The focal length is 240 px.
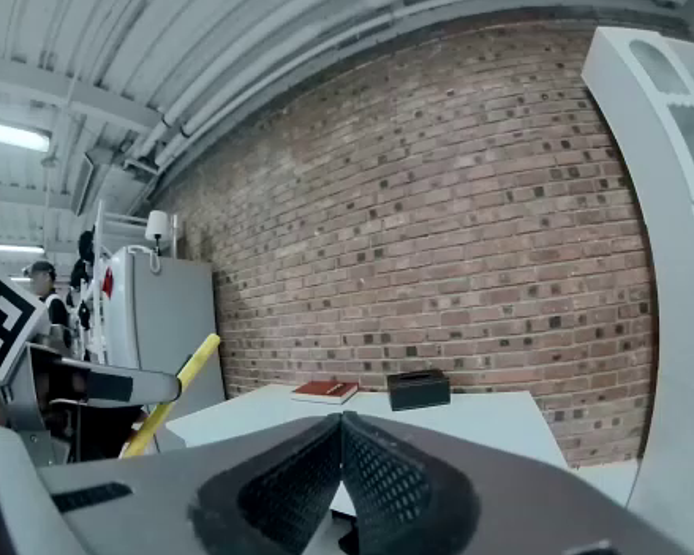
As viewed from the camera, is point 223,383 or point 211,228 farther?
point 211,228

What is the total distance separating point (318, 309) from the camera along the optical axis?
1.078 metres

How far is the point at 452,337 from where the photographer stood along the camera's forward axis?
0.815 meters

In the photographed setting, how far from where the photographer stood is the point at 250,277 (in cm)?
129.2

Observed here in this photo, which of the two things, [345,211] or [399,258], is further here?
[345,211]

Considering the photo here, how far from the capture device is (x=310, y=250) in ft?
3.664

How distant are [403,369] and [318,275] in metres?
0.550

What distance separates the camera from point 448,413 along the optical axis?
63.2 cm

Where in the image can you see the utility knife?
(198, 361)

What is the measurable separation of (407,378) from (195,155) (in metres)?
2.244

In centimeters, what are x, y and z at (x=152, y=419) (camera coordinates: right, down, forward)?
(-16.9, 12.1, 15.2)

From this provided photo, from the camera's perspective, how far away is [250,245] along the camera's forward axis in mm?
1309

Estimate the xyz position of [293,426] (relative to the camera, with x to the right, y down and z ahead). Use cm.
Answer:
(-2.3, 6.4, 9.1)

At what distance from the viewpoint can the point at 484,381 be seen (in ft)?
2.452

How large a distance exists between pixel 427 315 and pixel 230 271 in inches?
45.54

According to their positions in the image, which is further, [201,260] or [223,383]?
[201,260]

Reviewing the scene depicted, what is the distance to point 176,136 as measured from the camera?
1.391 meters

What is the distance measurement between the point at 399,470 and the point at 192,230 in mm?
2019
